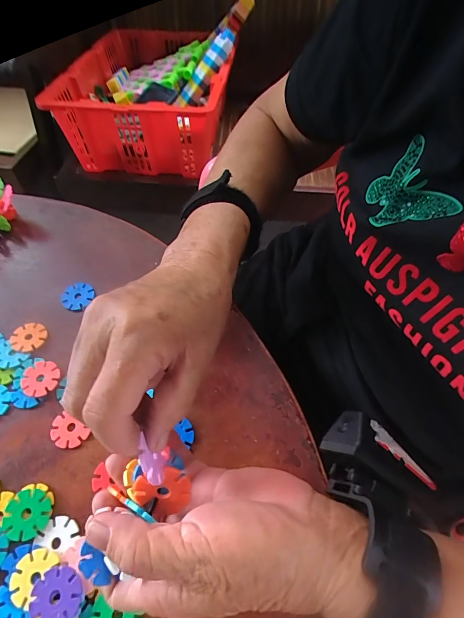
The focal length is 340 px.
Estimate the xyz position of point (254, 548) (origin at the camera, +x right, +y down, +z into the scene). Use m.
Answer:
(0.010, 0.104, 0.149)

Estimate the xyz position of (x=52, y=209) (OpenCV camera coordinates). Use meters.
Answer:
(-0.217, -0.120, 0.417)

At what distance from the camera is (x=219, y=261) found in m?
0.212

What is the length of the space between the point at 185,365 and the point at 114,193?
0.672 m

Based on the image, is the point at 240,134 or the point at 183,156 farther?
the point at 183,156

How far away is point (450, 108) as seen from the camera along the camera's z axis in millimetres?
173

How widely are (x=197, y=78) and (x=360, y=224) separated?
71.1 centimetres

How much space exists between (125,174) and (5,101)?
509 mm

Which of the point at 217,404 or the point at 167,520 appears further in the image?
the point at 217,404

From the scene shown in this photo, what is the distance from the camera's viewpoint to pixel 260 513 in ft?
0.533

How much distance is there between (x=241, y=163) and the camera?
277 mm

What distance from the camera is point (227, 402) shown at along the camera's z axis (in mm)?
287

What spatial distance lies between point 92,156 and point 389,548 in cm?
81.0

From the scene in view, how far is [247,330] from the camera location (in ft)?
1.053

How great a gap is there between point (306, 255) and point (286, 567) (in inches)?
11.42

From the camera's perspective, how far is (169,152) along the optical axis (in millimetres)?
765

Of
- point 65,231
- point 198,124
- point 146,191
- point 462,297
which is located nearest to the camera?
point 462,297

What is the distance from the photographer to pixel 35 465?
0.881 ft

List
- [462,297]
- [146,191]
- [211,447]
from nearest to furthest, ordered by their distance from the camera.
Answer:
[462,297] → [211,447] → [146,191]

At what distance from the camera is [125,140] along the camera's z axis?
67.0 centimetres

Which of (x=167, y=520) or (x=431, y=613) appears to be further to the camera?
(x=167, y=520)

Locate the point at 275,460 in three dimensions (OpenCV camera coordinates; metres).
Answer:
(0.033, 0.117, 0.266)
